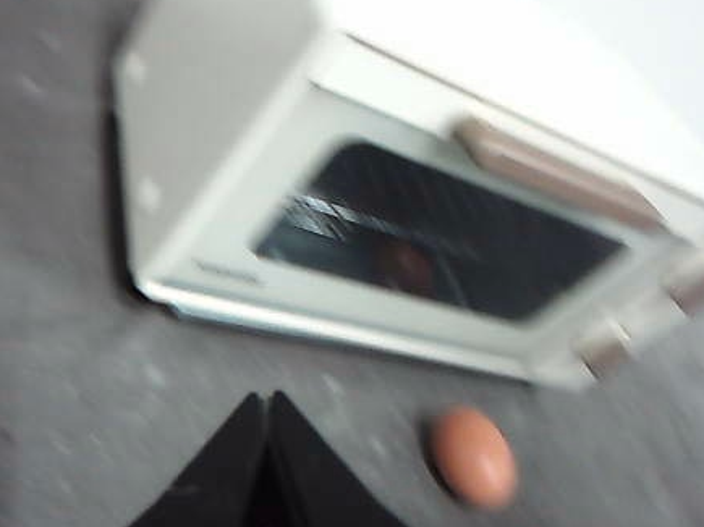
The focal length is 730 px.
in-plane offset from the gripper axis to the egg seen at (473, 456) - right by 0.120 metres, then down by 0.204 metres
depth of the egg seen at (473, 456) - 0.436 metres
